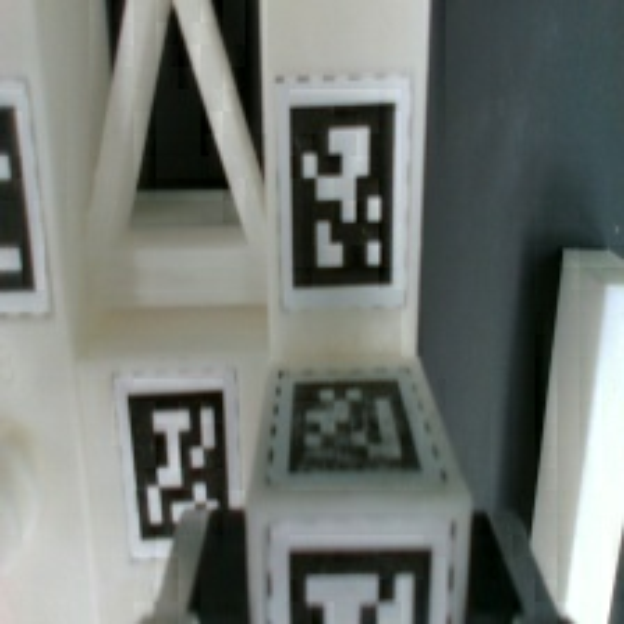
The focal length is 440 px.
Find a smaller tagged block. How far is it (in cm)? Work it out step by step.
Pixel: (179, 449)
Opposite edges: (123, 467), (237, 460)
Size in pixels = √((237 − 123)² + (467 − 460)²) = 114 px
Physical size ≈ 2.6 cm
Distance = focal length × physical size ÷ size in pixels = 440 × 2.6 ÷ 114 = 10.0 cm
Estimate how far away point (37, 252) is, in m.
0.092
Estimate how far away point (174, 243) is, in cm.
10.0
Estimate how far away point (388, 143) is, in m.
0.087
